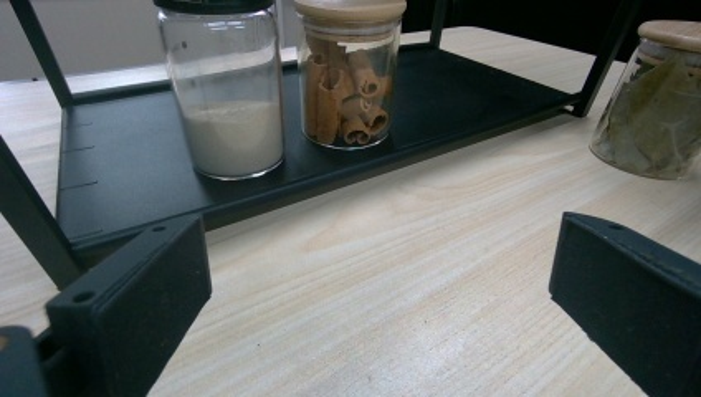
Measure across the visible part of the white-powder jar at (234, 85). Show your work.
Real size ~ 5.4 cm
Edges: (174, 92), (279, 80)
Size in the image = sqrt((279 - 174)**2 + (92 - 80)**2) = 106 px
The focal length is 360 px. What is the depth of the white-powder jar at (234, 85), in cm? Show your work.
Depth = focal length * real size / size in the image = 360 * 5.4 / 106 = 18.3 cm
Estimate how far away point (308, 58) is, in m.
0.229
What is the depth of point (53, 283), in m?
0.159
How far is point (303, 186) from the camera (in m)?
0.203
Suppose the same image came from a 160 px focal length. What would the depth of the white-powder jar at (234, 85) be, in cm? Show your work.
Depth = focal length * real size / size in the image = 160 * 5.4 / 106 = 8.2 cm
